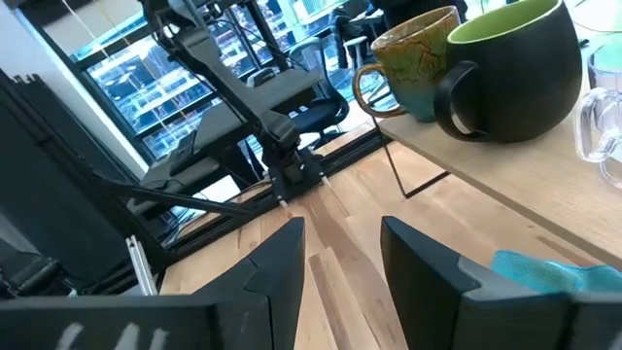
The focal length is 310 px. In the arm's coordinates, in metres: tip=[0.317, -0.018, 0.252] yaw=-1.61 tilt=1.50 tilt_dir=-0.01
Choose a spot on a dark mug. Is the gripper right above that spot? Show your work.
Dark mug: pixel (508, 87)
Spot straight below the gripper: below the picture
Error right in the picture ≈ 0.141 m
Error up in the picture ≈ 0.171 m
Picture right, in the arm's axes = (cos(yaw), sin(yaw)) = (cos(-1.61), sin(-1.61)) = (-0.039, -0.999)
Picture up, in the arm's axes = (-sin(yaw), cos(yaw)) = (0.999, -0.039)
Move = error right · picture right + error up · picture up = 0.141 · (-0.039, -0.999) + 0.171 · (0.999, -0.039) = (0.165, -0.148) m
New position = tip + move = (0.317, -0.018) + (0.165, -0.148) = (0.482, -0.166) m
Distance to move = √(0.165² + (-0.148)²) = 0.222 m
Lined up (within 0.02 m)? 0.222 ≥ 0.02, so no
